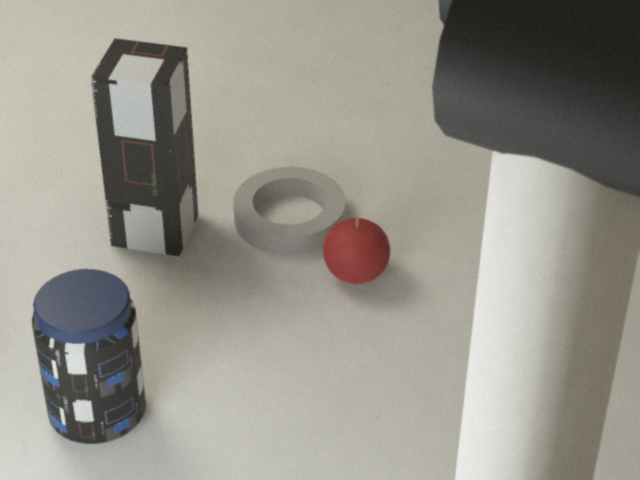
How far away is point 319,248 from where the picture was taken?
145.6 centimetres

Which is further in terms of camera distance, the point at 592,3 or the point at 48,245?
the point at 48,245

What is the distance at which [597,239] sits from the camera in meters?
0.619

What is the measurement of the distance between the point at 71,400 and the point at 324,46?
68.1 centimetres

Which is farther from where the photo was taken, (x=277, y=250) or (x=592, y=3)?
(x=277, y=250)

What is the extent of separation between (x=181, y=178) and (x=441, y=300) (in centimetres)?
28.1

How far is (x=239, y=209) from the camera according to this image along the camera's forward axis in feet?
4.814

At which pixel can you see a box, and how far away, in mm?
(146, 145), 1364 mm

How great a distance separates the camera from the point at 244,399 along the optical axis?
129.8 cm

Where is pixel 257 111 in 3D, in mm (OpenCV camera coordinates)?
(-71, -146, 1641)

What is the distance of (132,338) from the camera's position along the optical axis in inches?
47.54

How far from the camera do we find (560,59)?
0.564 meters

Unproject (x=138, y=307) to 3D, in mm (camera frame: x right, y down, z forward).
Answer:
(-175, 65, 1390)

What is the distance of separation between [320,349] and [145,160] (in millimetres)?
246

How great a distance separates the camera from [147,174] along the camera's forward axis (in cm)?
138.7

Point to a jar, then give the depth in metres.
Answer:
(89, 356), 1.181 metres

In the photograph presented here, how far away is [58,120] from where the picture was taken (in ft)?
5.338

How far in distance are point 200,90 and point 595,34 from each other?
1145 millimetres

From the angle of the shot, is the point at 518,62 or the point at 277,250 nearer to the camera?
the point at 518,62
